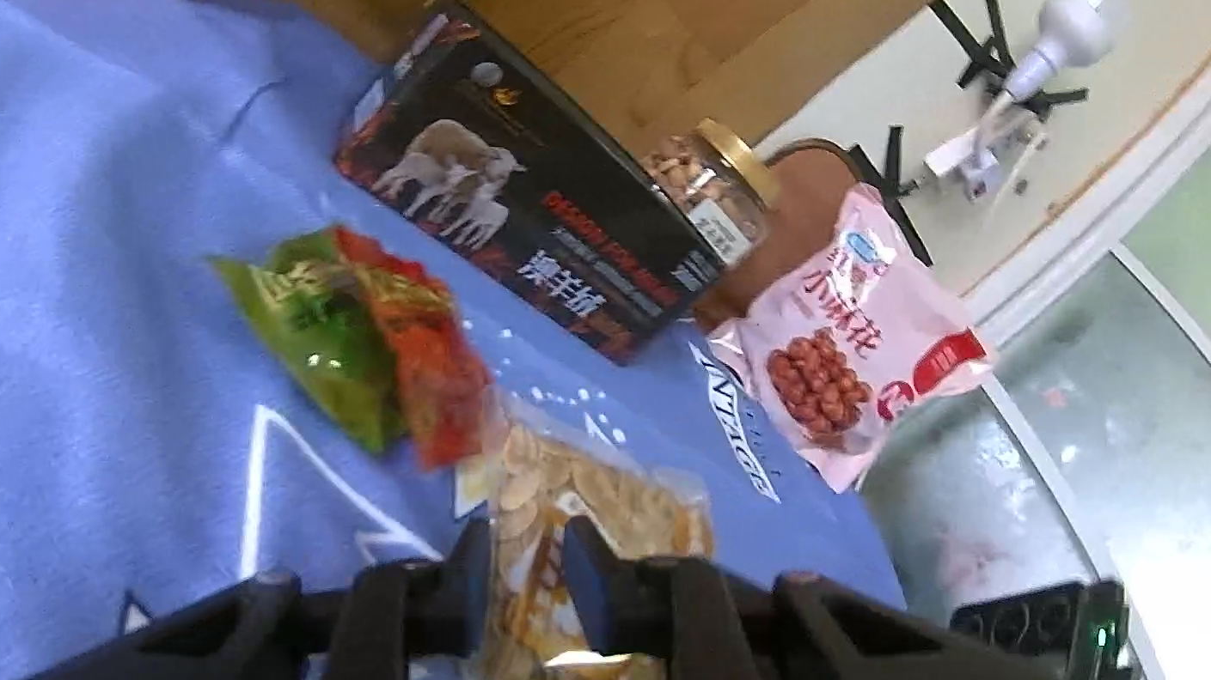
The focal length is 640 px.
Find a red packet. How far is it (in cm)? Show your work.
Position in the image: (444, 380)
Opposite edges: (392, 255), (469, 456)
Size in pixels = √((469 − 392)² + (456 − 255)²) = 215 px
True size ≈ 6.5 cm
Distance from the camera = focal length × true size / size in pixels = 640 × 6.5 / 215 = 19.3 cm
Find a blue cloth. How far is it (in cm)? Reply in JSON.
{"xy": [62, 415], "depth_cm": 9.7}
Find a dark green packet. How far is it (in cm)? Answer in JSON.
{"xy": [301, 303], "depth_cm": 15.5}
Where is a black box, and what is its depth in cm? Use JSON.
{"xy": [463, 136], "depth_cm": 25.3}
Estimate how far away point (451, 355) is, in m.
0.186
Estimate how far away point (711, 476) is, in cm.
34.5
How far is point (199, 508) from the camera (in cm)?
11.2
